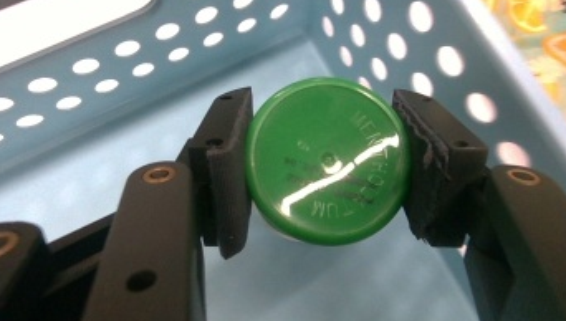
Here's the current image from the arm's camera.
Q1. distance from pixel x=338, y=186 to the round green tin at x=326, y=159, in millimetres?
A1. 6 millimetres.

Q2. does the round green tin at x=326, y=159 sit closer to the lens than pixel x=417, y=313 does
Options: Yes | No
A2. Yes

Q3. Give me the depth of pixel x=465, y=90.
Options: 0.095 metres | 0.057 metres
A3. 0.095 metres

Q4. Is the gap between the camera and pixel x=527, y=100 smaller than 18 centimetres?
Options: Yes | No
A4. Yes

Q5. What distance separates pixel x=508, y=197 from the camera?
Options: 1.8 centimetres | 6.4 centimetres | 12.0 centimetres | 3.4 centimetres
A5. 6.4 centimetres

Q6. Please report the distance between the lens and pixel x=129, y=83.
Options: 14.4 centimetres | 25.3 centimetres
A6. 14.4 centimetres

